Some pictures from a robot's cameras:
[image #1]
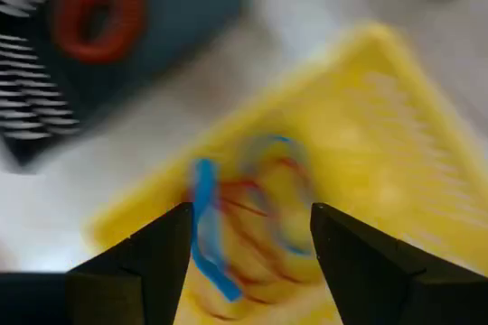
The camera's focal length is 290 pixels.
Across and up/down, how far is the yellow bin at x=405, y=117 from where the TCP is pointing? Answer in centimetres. That's 8.6cm to the right and 2.5cm up.
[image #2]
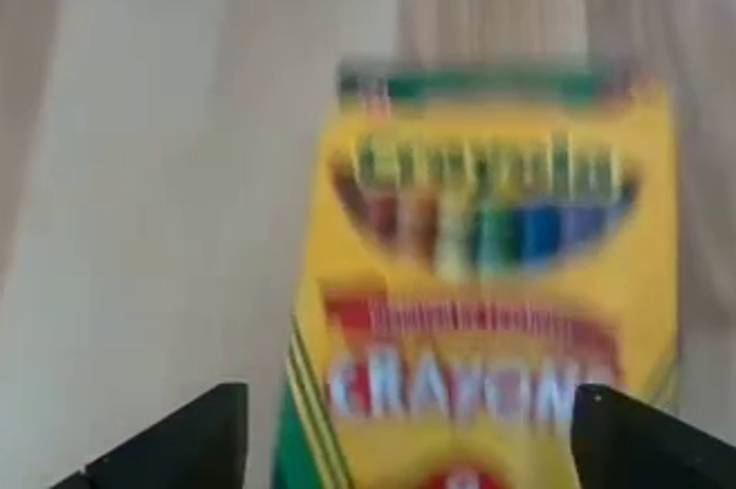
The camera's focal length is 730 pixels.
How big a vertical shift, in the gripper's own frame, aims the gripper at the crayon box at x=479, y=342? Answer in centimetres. Nudge it 0.7cm up.
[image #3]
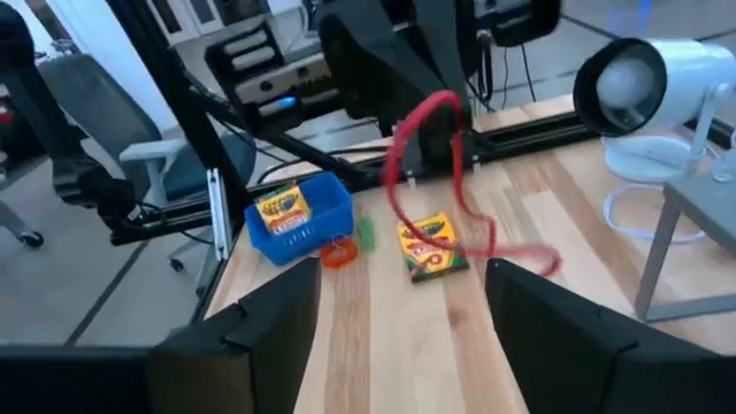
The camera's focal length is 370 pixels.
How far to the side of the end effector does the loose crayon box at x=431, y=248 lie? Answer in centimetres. Just about 7.0cm to the right.
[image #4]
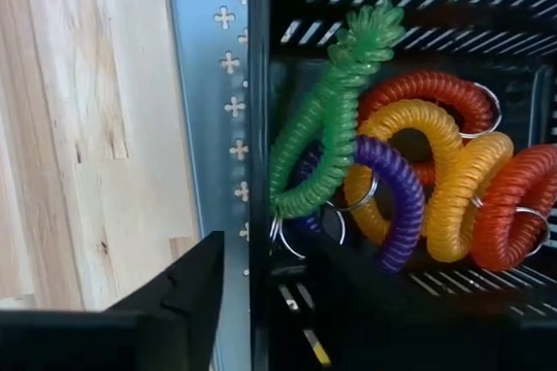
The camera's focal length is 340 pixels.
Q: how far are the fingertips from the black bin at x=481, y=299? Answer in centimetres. Something like 8.8cm.
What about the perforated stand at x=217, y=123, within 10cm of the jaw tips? yes
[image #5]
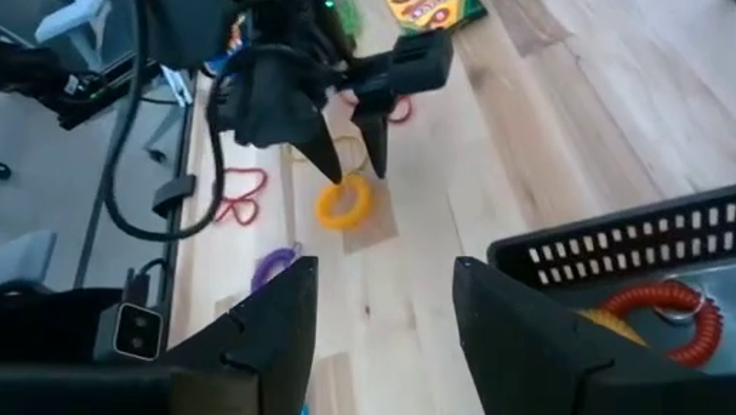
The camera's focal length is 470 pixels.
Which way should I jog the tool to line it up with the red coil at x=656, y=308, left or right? Hmm, right.
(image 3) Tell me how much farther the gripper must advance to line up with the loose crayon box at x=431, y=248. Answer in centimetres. 33.5cm in the pointing direction.
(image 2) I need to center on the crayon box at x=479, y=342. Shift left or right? My answer: right.
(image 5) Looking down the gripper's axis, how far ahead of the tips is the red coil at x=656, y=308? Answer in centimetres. Roughly 10.9cm ahead of the tips.
